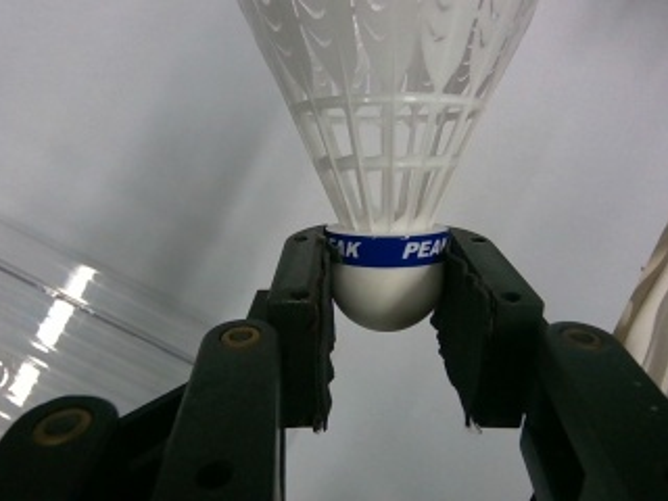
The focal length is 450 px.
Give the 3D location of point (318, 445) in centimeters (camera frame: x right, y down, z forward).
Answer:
(-0.9, 11.4, 26.4)

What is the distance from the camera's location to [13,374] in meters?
0.248

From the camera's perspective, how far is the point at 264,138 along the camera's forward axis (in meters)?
0.260

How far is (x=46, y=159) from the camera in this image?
0.249 m

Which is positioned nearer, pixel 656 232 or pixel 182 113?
pixel 182 113

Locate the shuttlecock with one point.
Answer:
(387, 157)

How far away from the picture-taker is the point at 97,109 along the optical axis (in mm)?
251

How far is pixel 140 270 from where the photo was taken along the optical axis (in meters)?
0.254

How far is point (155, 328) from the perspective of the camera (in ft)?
0.836

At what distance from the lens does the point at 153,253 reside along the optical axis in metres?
0.255

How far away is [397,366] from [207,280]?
0.397 ft

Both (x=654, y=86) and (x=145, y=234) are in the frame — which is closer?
(x=145, y=234)

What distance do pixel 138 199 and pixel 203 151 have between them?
0.146 feet

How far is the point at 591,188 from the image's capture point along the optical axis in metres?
0.278

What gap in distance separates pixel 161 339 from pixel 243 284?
0.054 meters

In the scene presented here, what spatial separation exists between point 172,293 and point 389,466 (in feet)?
0.533

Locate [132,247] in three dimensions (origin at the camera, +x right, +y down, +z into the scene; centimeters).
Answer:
(-11.2, -0.2, 25.4)
